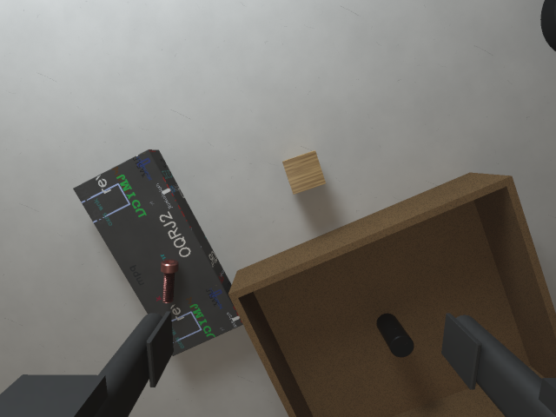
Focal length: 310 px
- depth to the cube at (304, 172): 13 inches
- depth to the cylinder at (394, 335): 14 inches
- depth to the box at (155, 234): 14 inches
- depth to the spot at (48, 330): 16 inches
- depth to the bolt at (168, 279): 13 inches
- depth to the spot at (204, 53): 14 inches
